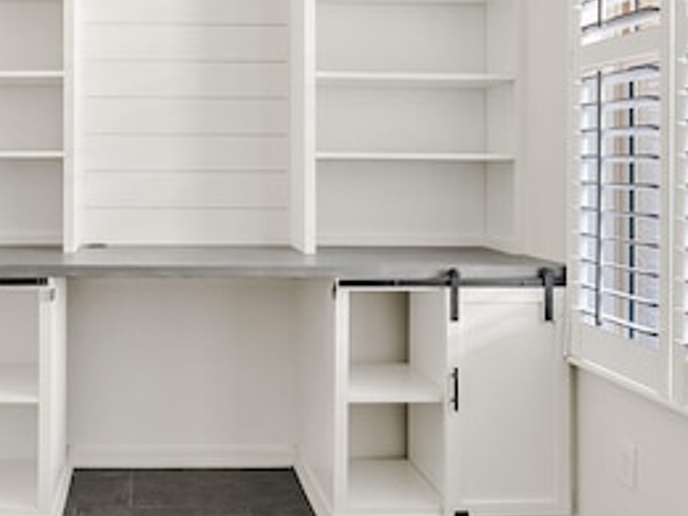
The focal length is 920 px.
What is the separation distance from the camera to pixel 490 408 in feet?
9.96

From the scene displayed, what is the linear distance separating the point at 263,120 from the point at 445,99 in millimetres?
686

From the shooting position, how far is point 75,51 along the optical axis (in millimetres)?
2959

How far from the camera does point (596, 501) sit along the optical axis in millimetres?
3005

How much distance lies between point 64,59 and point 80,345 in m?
1.10

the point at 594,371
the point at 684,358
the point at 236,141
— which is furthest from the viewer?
the point at 236,141

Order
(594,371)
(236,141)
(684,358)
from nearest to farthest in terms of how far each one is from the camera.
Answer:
(684,358) → (594,371) → (236,141)

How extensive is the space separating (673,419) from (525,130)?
112 cm

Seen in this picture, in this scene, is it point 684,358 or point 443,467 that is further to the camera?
point 443,467

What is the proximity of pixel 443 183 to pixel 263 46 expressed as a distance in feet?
2.78

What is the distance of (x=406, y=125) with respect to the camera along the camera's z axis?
352 centimetres

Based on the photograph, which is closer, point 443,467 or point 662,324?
point 662,324

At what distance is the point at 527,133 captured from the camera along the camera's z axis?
3279 mm

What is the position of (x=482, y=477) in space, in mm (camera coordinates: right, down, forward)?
(398, 653, 3053)

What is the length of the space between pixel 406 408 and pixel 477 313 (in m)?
0.68

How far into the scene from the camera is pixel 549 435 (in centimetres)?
308

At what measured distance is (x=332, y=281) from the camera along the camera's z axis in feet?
9.71

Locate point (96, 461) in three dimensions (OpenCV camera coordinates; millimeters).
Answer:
(-925, 760, 3455)

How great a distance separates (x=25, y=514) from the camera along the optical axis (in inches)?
110

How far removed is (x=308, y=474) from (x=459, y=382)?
0.70m

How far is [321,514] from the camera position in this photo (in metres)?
3.12

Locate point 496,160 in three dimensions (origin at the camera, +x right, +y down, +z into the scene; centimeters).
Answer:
(50, -34, 330)

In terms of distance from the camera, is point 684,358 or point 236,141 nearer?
point 684,358
